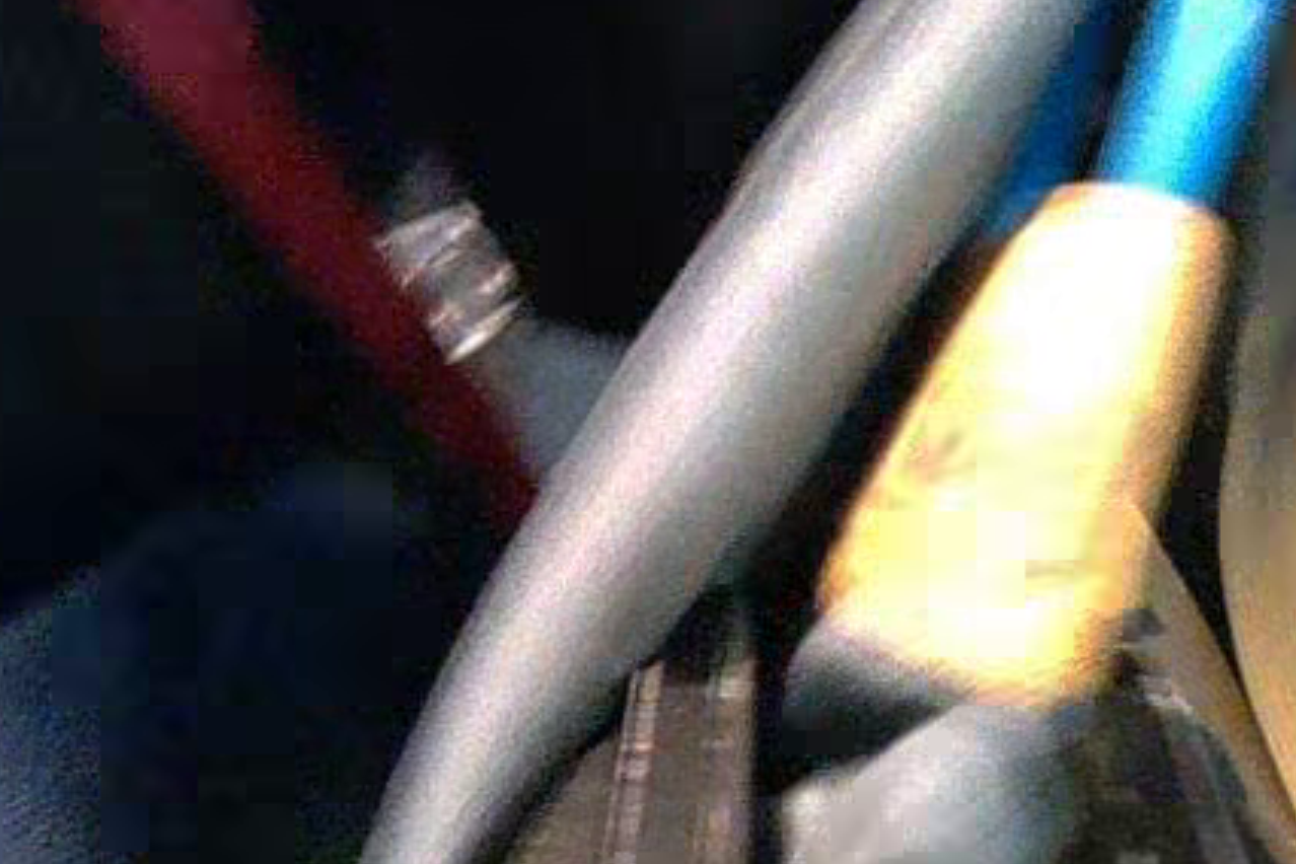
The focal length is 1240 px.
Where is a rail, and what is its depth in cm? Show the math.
Location: (813, 345)
Edges: (612, 378), (797, 484)
Size in pixels = √((797 − 612)² + (484 − 378)²) = 213 px
Real size ≈ 1.4 cm
Distance from the camera = focal length × real size / size in pixels = 1240 × 1.4 / 213 = 8.2 cm
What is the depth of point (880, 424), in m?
0.080
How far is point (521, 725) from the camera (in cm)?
7.1
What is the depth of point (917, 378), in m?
0.081
